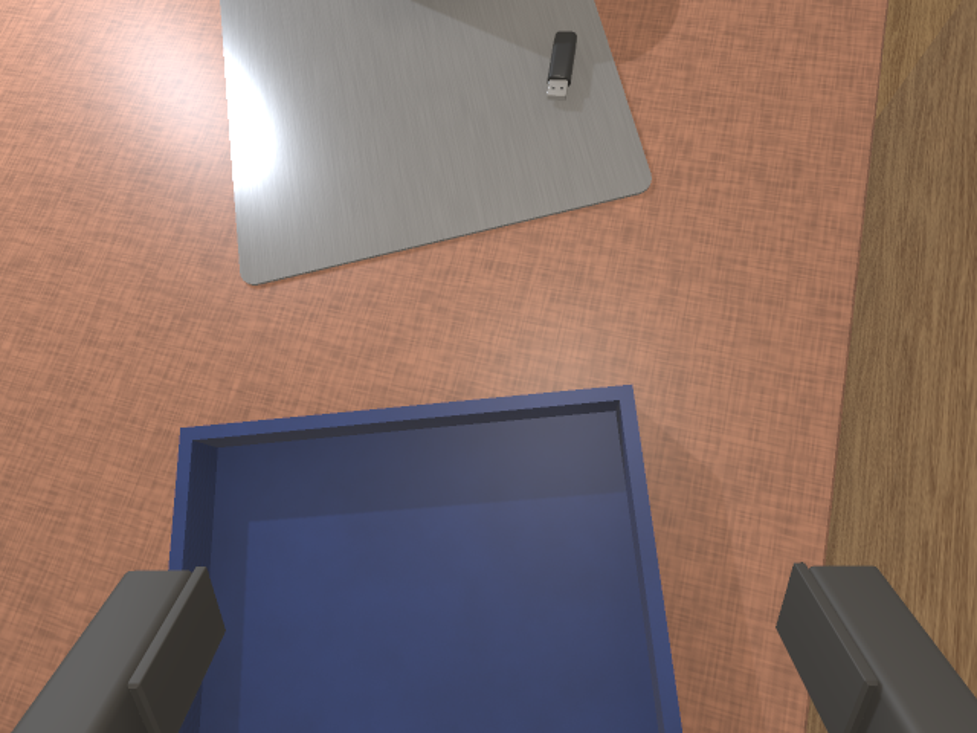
Prompt: Left of the end effector or right of it, where's the plug? Answer in JSON.
Response: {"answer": "right"}

Prompt: left or right to line up w/ the tray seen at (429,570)? Answer in JSON.
Response: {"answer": "left"}

Prompt: How far must the end effector travel sideways and vertically to aim directly at point (628,196) (cm)? Answer in JSON. Count right and down as positive.
Response: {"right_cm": 8.0, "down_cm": -1.6}

Prompt: Measure the gap from the fingertips to point (272,495). Measure in cm. Answer in JSON.
Response: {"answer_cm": 25.6}

